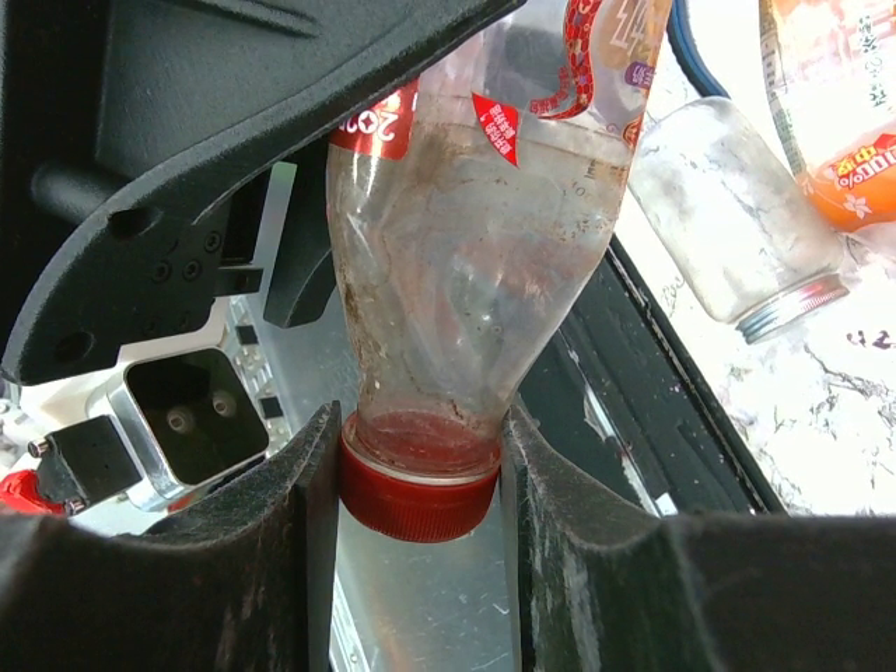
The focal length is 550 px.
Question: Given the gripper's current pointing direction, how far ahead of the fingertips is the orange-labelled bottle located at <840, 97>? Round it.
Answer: 16 centimetres

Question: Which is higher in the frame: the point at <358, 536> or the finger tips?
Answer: the finger tips

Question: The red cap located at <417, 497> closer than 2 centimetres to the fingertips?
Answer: no

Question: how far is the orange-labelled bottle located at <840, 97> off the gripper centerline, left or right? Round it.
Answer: right: 18 centimetres

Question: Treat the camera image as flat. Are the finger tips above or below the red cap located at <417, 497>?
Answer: above

